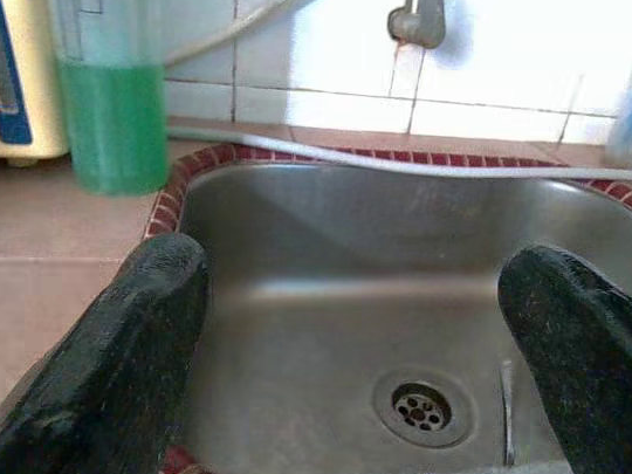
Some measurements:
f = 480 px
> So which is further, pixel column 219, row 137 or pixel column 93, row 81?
pixel column 219, row 137
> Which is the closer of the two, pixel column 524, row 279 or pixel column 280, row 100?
pixel column 524, row 279
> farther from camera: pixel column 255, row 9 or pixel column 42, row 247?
pixel column 255, row 9
